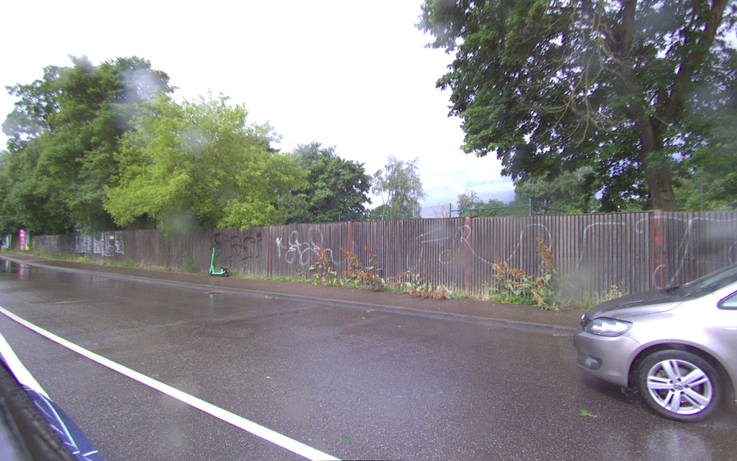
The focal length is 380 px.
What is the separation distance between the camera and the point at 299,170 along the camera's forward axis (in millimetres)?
20705

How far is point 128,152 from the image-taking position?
18.3m

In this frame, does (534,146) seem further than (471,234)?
Yes

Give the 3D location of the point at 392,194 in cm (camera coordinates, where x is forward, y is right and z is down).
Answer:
(7861, 609, -683)

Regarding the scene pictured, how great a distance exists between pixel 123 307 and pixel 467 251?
8618 mm

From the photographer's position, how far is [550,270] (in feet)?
28.3

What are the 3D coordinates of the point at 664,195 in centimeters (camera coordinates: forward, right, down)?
(1482, 1167, -126)

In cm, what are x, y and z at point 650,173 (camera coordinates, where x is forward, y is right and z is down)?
(1526, 1144, -216)

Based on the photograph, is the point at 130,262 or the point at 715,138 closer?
the point at 715,138

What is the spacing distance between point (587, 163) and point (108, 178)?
23711 mm

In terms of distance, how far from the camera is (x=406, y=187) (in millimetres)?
77256

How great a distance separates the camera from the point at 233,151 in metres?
18.8

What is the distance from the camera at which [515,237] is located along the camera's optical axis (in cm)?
940

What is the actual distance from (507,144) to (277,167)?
10.7 metres

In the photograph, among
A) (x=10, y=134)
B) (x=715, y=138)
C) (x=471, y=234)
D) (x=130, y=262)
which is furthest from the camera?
(x=10, y=134)

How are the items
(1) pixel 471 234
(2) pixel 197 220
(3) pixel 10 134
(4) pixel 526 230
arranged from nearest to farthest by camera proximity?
(4) pixel 526 230 → (1) pixel 471 234 → (2) pixel 197 220 → (3) pixel 10 134

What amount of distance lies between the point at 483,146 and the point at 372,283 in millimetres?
7665

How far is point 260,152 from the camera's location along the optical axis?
18261mm

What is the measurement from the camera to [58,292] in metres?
12.0

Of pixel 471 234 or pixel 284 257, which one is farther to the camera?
pixel 284 257

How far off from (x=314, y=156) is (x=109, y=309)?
201 ft

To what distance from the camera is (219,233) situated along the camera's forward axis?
16.9 metres

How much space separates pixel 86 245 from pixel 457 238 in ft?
91.4
